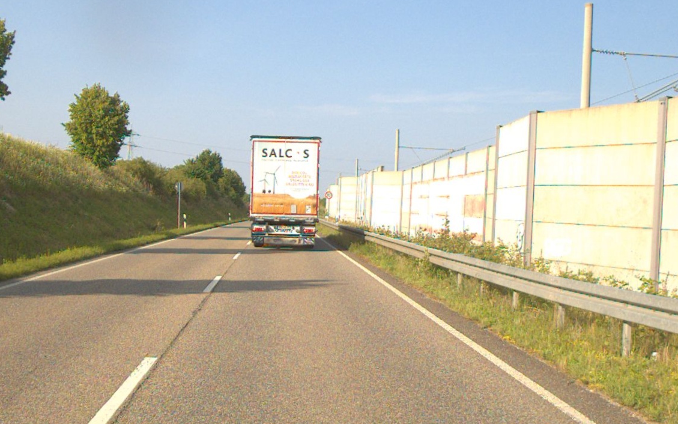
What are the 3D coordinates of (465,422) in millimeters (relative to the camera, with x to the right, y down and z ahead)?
(914, 1458, 7119)

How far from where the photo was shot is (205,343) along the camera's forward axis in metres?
10.8

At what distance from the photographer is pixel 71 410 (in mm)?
6938

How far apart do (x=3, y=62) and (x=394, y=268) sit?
78.4 feet

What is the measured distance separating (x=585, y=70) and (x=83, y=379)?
2491cm

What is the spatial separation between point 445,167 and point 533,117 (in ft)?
86.4

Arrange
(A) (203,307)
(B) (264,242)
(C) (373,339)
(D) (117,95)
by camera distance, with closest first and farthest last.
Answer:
(C) (373,339) → (A) (203,307) → (B) (264,242) → (D) (117,95)

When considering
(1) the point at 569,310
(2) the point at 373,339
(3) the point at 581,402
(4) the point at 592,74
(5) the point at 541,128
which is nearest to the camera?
(3) the point at 581,402

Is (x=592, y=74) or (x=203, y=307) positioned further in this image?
(x=592, y=74)

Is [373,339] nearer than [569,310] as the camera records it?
Yes

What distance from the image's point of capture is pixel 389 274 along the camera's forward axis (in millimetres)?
23526

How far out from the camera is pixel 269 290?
18024 millimetres

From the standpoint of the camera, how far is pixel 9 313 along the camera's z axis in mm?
12848

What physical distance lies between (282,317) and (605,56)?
20.2 m

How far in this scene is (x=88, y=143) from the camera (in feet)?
231

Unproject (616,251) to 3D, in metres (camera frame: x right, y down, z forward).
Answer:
(7.10, 0.97, 25.22)

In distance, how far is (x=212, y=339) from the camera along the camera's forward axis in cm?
1106

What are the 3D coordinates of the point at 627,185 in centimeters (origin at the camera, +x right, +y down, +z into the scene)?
(733, -65, 2501)

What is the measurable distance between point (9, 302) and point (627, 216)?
1632 cm

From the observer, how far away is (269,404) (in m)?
7.47

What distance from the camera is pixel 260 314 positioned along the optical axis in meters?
14.0

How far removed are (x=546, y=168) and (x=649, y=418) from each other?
21.0 metres

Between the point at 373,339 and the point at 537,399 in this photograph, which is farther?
the point at 373,339
